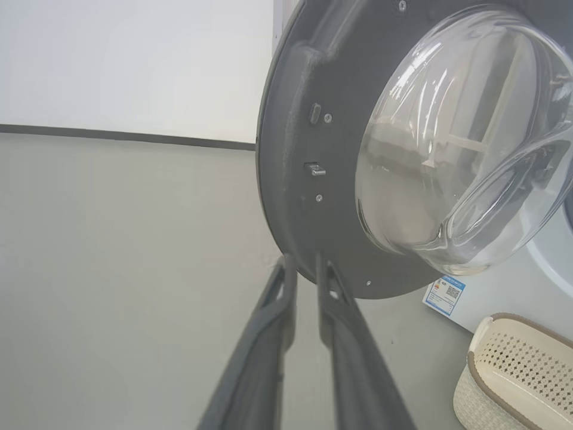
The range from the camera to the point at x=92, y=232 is 90 cm.
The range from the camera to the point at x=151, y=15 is 127 cm.
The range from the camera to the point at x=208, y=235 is 93 cm.
